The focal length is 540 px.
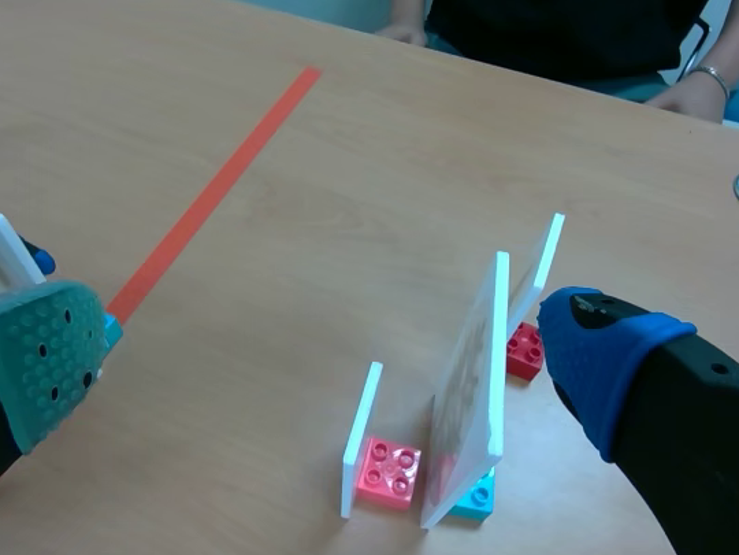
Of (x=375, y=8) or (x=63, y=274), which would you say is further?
(x=375, y=8)

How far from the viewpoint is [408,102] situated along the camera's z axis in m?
0.558

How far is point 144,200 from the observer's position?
1.488 ft

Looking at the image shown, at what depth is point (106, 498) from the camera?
308 millimetres

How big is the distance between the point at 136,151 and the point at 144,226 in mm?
96

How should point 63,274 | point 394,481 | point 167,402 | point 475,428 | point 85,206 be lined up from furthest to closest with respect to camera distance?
point 85,206
point 63,274
point 167,402
point 394,481
point 475,428

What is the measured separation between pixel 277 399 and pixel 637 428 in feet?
0.944

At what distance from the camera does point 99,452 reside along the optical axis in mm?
324

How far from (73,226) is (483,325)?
35.5 cm

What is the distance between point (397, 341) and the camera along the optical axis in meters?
0.384

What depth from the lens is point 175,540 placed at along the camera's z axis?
297mm

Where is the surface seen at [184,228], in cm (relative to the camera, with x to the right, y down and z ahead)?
(-15.1, -4.0, 43.7)

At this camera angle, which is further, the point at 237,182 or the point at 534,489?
the point at 237,182

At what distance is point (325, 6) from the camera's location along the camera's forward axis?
1.128 meters

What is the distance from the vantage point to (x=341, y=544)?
30.0 centimetres

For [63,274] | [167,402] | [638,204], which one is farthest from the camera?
[638,204]

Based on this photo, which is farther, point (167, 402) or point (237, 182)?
point (237, 182)

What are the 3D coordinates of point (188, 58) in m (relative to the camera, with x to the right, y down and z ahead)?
(-0.197, -0.238, 0.585)

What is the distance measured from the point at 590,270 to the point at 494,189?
0.112 meters

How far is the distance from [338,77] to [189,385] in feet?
1.222

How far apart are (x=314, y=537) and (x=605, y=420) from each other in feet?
0.824

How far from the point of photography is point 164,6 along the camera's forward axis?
65.0cm

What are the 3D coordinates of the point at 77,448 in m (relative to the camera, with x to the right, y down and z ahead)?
(-0.180, 0.105, 0.324)
